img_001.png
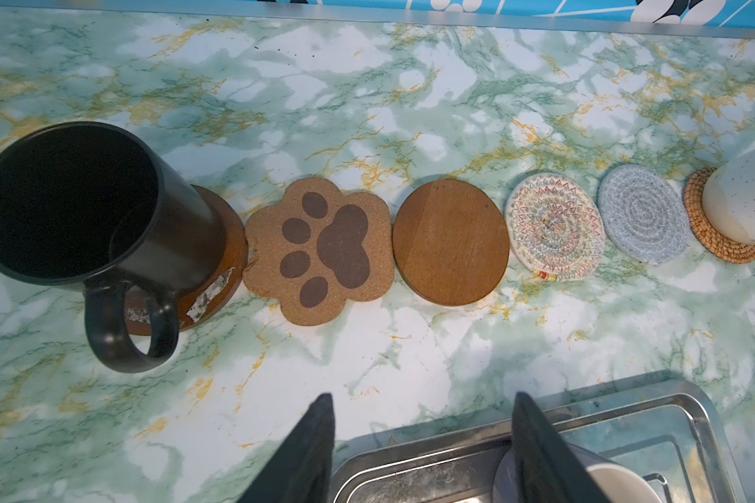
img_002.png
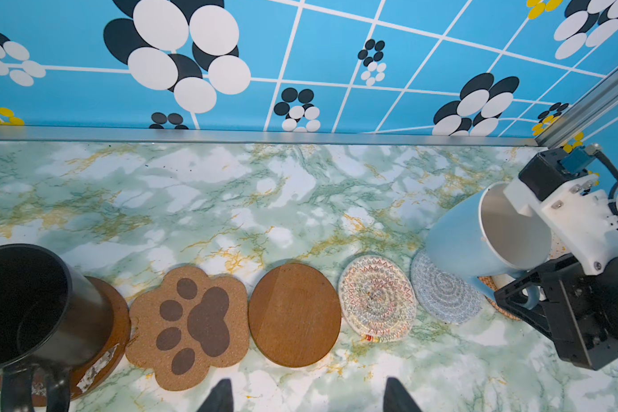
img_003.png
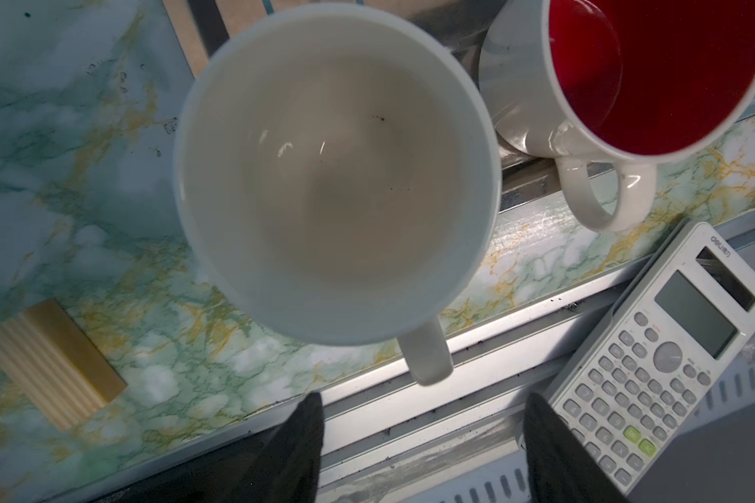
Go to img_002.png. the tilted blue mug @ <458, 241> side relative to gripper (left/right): Right.
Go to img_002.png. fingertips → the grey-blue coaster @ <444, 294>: 14.5 inches.
